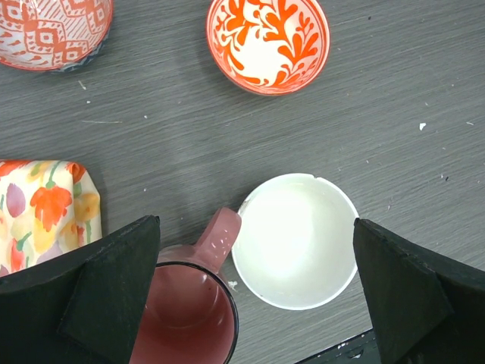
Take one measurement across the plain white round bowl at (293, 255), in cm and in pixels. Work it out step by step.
Physical span ~ 11.4 cm
Opposite edges: (293, 309), (296, 174)
Span in pixels = sqrt((296 - 293)**2 + (309 - 174)**2) = 135 px
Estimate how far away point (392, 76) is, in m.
0.377
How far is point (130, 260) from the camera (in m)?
0.116
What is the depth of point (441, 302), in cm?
7.8
